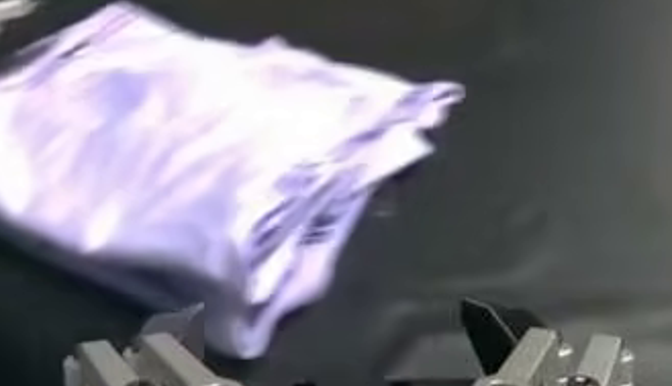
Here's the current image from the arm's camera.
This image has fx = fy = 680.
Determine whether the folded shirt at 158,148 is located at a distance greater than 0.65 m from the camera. no
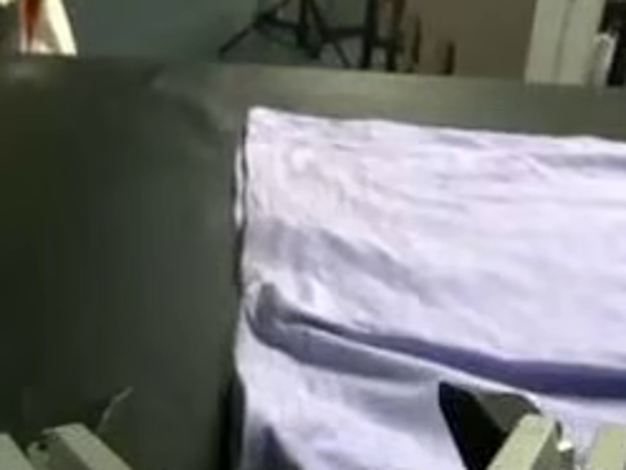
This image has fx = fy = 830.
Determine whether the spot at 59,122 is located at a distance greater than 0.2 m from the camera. yes
